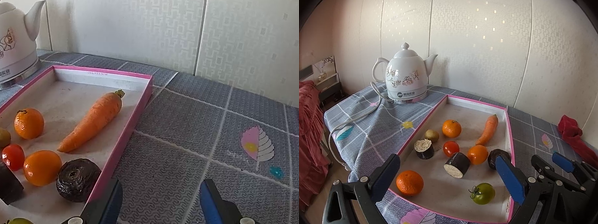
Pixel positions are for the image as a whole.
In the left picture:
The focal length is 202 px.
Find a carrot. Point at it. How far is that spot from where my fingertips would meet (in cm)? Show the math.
Where the fingertips would meet: at (162, 185), depth ≈ 12.9 cm
Carrot: at (93, 122), depth ≈ 21.7 cm
Ahead = object depth − fingertip depth = 21.7 − 12.9 = 8.8 cm
Right of the fingertips ≈ -7.6 cm
Down from the fingertips ≈ -4.4 cm
Total distance = √(ahead² + right² + down²) = √(8.8² + (-7.6)² + (-4.4)²) = 12.4 cm
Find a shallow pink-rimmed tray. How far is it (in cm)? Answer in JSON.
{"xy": [146, 95], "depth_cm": 26.1}
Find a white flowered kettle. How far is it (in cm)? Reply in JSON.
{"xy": [5, 49], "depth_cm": 26.8}
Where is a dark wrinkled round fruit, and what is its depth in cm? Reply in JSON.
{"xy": [78, 180], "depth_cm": 15.8}
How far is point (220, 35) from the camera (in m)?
0.306
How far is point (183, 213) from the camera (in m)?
0.167
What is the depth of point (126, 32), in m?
0.364
